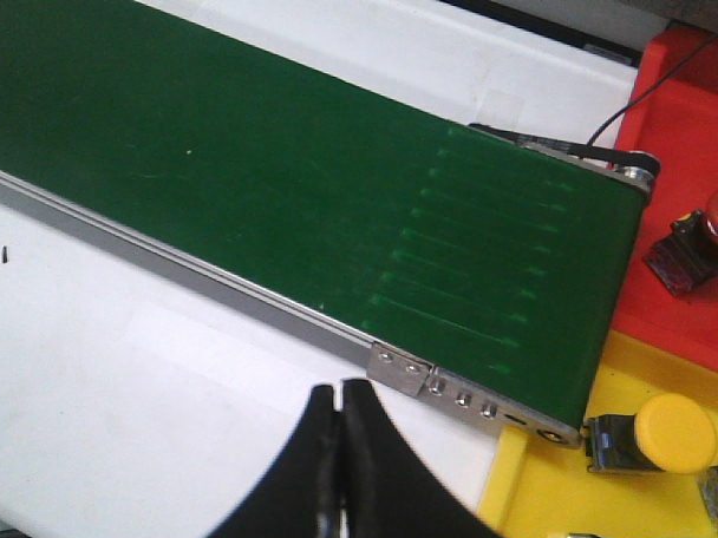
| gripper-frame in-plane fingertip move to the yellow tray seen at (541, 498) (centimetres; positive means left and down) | (-11.6, 17.0) |
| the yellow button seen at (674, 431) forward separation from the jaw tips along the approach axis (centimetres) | 13.1 |
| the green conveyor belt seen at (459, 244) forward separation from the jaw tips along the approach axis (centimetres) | 21.0 |
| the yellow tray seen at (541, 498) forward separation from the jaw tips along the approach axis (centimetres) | 16.8 |
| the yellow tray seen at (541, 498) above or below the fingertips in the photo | below |
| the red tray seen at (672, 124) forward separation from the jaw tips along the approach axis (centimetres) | 35.0 |
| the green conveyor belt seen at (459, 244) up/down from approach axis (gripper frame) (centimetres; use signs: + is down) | 2.9 |
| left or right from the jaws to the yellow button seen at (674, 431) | right |
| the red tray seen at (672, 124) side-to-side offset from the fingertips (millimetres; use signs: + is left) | -253 |
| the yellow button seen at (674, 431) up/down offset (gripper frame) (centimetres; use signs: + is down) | 9.7 |
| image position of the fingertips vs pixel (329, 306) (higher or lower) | lower |
